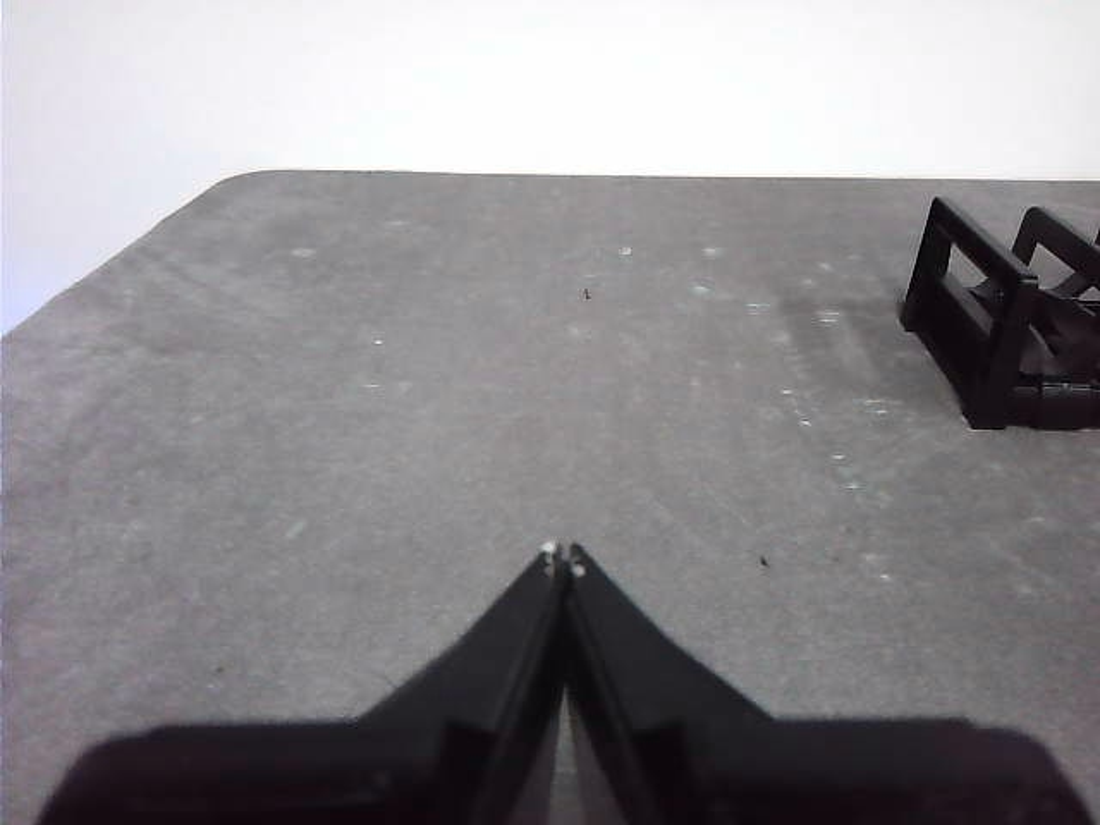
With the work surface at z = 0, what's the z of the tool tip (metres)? About 0.124 m.
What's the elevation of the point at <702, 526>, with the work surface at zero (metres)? About 0.000 m.
